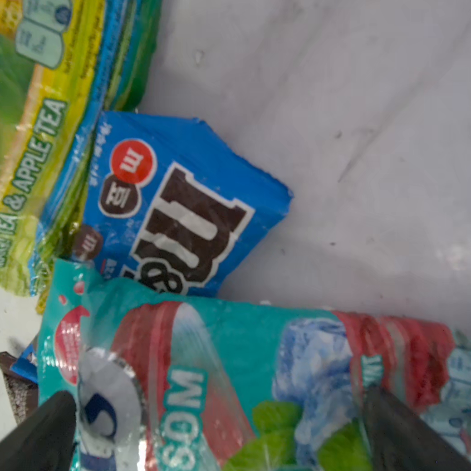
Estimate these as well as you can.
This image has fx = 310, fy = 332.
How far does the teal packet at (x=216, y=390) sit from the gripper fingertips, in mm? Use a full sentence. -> Distance from the claw tips to the teal packet at (x=216, y=390) is estimated at 13 mm.
